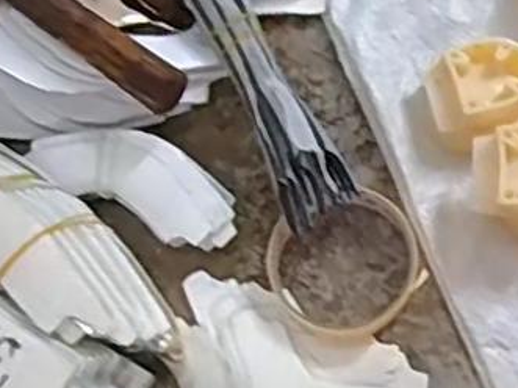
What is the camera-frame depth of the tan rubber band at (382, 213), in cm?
51.9
